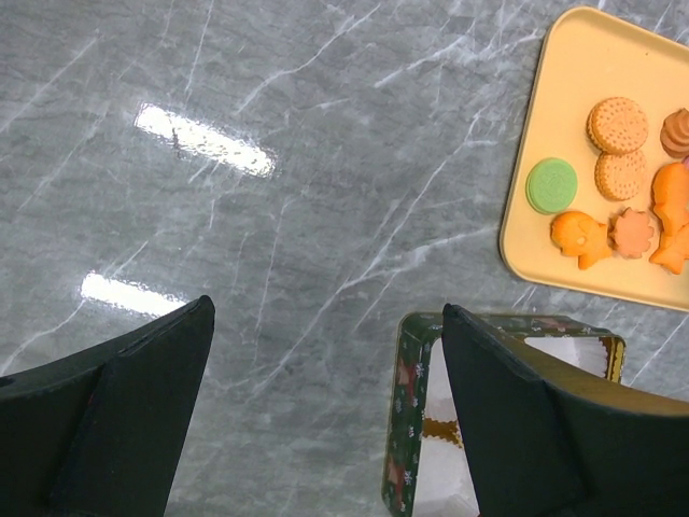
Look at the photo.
Is more or less of the yellow tray near 596,56 found on the photo's left half than on its right half?
1) less
2) more
1
Would shifting the gripper to the right, as the camera sees it, shrink its sideways misalignment with the orange cookie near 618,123?
1) yes
2) no
1
